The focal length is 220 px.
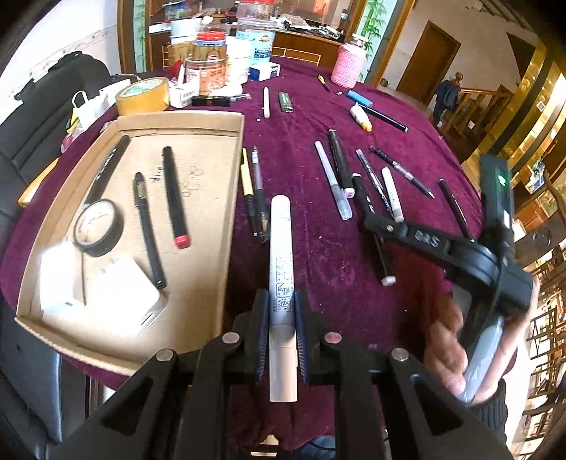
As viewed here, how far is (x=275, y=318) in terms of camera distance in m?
0.116

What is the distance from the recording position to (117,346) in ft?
0.399

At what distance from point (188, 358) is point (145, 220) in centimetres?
15.7

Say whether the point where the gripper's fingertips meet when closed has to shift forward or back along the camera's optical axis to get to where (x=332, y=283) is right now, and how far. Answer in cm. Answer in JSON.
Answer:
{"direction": "forward", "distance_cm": 6.9}

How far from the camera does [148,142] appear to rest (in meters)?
0.248

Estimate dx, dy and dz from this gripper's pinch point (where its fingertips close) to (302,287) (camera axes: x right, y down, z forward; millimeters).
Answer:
(19, 9, 60)

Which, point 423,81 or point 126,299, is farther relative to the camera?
point 423,81

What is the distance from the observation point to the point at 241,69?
1.194 ft

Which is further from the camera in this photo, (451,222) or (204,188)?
(451,222)

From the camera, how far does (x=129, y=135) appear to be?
24.8 centimetres

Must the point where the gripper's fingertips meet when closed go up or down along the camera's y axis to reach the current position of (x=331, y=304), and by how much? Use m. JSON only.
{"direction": "down", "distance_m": 0.026}

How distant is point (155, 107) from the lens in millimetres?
284

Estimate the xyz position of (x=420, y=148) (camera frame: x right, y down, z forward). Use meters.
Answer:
(0.336, -0.219, 0.417)

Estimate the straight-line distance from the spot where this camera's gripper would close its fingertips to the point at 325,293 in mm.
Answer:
76

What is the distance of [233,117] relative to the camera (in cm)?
25.8

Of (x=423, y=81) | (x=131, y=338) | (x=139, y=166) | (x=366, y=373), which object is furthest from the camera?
(x=423, y=81)

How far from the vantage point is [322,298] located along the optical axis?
0.622 feet

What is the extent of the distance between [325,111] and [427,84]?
517.3 cm

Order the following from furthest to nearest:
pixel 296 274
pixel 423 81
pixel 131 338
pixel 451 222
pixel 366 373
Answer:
pixel 423 81
pixel 451 222
pixel 296 274
pixel 131 338
pixel 366 373

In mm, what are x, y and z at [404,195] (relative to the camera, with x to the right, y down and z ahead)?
(190, -66, 295)

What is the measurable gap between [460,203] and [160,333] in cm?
52.8

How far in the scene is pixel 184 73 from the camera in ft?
1.058

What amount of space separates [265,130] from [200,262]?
0.770 ft

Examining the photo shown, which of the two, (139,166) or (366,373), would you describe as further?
(139,166)

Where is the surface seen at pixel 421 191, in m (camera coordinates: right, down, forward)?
(0.241, -0.081, 0.314)

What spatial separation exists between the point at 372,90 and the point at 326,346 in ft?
2.613

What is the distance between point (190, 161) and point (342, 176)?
7.65 inches
